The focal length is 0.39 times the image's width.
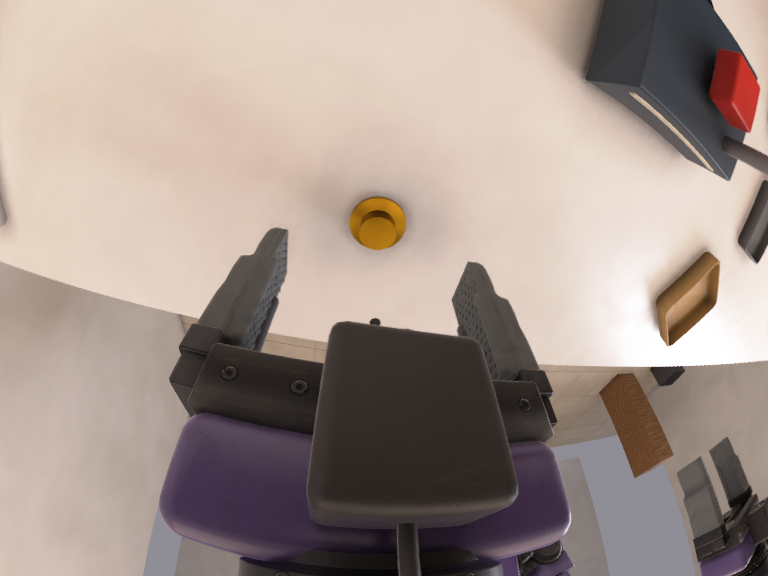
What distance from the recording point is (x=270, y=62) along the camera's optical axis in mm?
124

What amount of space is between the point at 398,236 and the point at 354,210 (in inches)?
1.29

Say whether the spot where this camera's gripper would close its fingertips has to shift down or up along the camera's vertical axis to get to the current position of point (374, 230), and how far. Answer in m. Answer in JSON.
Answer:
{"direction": "up", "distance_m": 0.022}

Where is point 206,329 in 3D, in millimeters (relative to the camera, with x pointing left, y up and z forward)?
(55, -13, 81)

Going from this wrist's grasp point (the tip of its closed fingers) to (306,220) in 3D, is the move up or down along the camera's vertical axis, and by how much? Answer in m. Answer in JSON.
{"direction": "up", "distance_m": 0.032}

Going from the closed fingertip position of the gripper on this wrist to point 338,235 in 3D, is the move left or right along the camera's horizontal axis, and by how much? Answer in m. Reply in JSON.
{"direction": "left", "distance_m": 0.026}

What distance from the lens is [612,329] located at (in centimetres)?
25.8

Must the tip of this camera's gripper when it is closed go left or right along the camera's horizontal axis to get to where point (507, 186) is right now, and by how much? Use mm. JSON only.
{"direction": "right", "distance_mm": 83}

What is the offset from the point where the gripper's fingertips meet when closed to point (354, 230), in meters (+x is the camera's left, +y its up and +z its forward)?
(0.014, 0.025, 0.028)

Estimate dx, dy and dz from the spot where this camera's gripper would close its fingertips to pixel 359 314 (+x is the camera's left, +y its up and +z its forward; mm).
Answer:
(15, -33, 78)

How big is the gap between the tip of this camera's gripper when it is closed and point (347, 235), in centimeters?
4.7

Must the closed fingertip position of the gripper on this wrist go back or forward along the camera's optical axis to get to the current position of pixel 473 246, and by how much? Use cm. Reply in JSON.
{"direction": "forward", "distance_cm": 4.1}

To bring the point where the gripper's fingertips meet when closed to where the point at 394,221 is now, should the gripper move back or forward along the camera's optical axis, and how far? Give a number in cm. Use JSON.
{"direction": "forward", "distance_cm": 2.2}

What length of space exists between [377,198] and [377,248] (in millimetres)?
31

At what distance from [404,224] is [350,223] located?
3.4cm

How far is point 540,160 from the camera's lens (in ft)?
0.522

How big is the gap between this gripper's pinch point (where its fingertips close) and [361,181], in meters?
0.055

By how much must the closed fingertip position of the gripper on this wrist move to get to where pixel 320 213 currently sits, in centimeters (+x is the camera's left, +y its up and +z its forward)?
(3.6, 3.6, 2.6)

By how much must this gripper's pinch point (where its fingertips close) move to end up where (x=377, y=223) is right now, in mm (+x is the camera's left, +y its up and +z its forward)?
(-1, 26, 12)

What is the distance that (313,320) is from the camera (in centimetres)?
24.0
